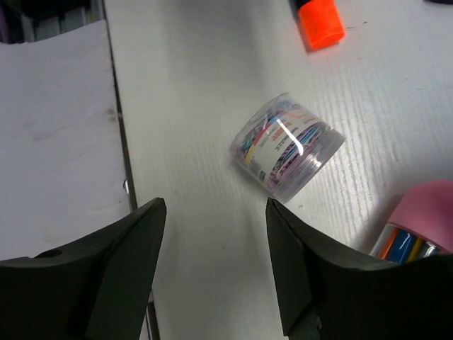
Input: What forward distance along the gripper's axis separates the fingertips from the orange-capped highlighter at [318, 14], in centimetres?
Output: 14.2 centimetres
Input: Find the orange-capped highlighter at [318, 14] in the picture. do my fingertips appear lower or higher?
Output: lower
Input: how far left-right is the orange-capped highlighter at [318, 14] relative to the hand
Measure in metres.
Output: right 0.074 metres
